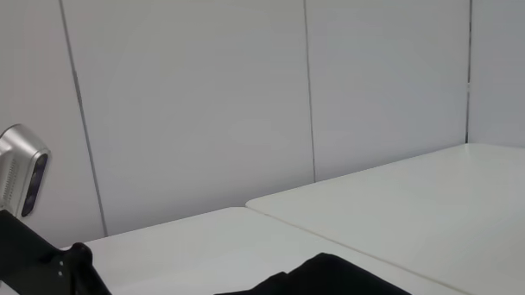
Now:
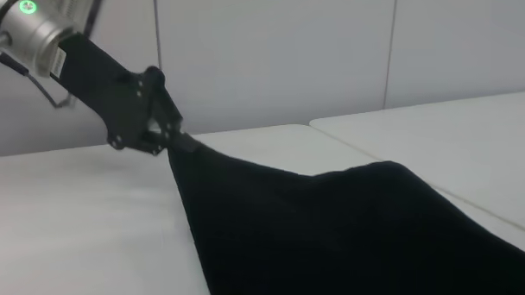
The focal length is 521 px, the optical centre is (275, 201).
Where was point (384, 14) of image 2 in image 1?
[301, 96]
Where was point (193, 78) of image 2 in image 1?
[127, 177]
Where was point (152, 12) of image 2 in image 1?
[79, 123]
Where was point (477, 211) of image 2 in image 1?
[407, 272]
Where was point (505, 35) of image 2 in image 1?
[414, 100]
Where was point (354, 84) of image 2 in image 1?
[284, 161]
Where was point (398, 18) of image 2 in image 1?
[314, 98]
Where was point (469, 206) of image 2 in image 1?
[399, 268]
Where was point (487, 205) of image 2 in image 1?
[415, 265]
